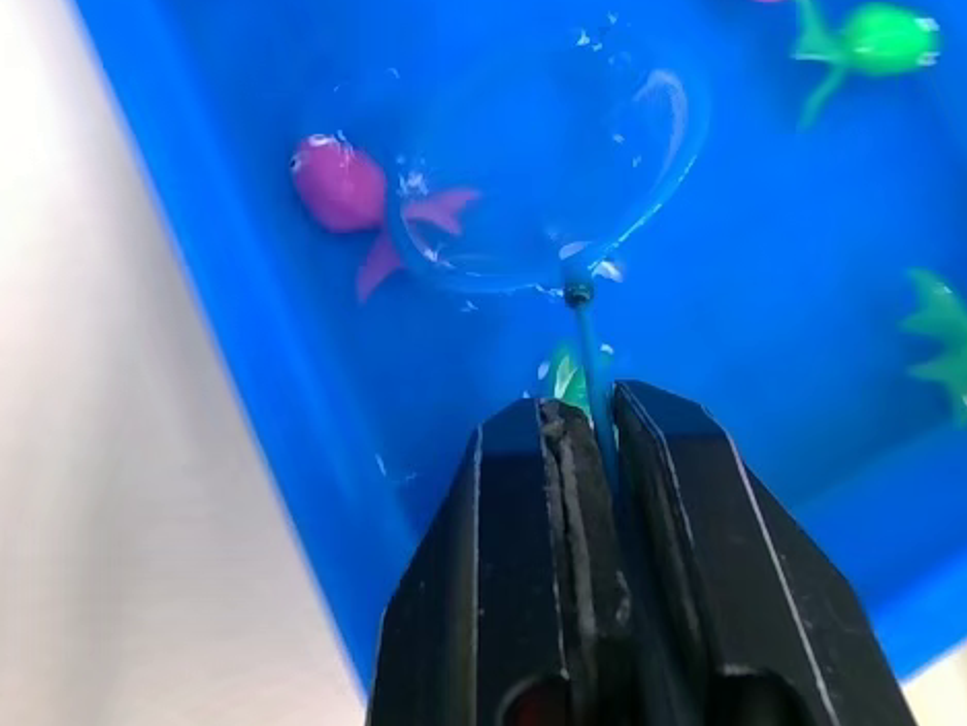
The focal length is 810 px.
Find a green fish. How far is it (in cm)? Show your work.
Position in the image: (887, 40)
Opposite edges: (794, 57), (937, 57)
Span in the image = 937 - 794 = 143 px
True span: about 3.4 cm
Depth = focal length * true span / span in the image = 810 * 3.4 / 143 = 19.3 cm
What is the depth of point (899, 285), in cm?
18.2
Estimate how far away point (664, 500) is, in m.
0.07
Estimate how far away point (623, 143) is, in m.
0.18
